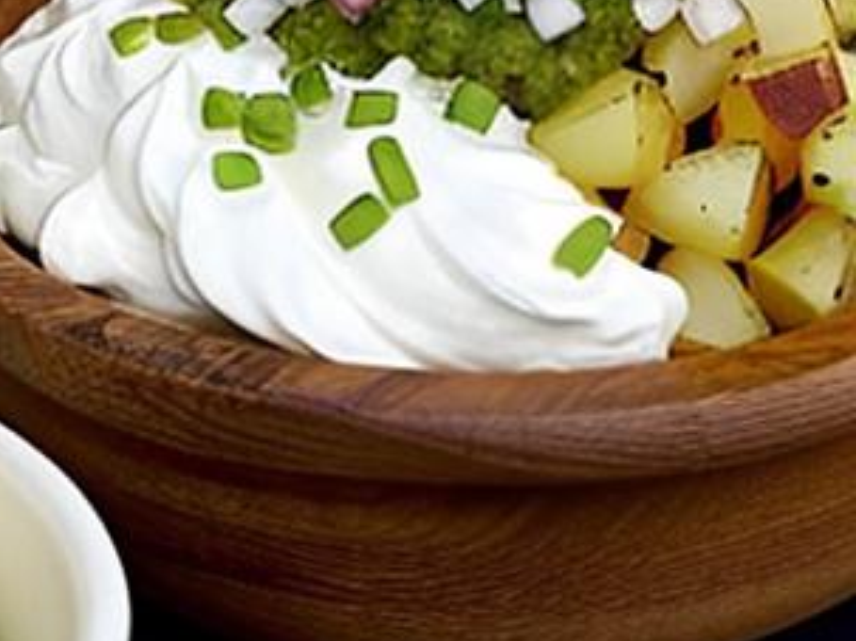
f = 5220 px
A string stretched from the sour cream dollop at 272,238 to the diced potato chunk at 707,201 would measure 0.076 m.
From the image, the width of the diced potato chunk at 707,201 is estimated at 0.025 m.
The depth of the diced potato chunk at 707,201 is 0.891 m.
